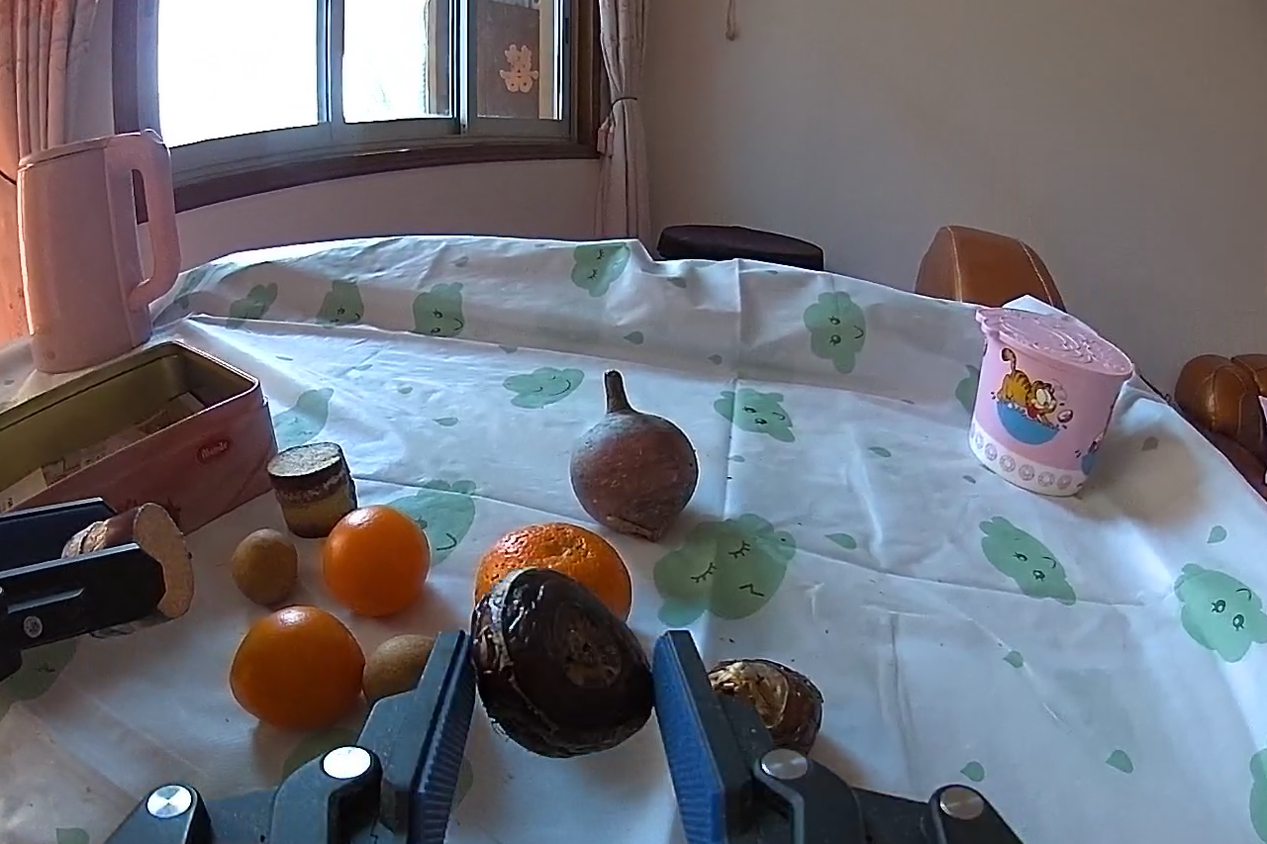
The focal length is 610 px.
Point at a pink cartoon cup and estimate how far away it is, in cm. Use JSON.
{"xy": [1049, 386], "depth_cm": 23.7}
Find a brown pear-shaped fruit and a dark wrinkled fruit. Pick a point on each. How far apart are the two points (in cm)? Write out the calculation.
Brown pear-shaped fruit: at (632, 466), depth ≈ 21.7 cm
Dark wrinkled fruit: at (560, 672), depth ≈ 10.8 cm
Offset in the image plane ≈ 4.9 cm
Depth offset = 21.7 - 10.8 = 10.9 cm
Straight-line distance = √(offset in the image plane² + depth offset²) = √(4.9² + 10.9²) = 12.0 cm
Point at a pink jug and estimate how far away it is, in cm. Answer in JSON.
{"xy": [87, 292], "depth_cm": 41.1}
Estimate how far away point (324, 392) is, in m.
0.34
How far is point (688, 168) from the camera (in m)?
2.27
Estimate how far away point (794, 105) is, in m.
1.92
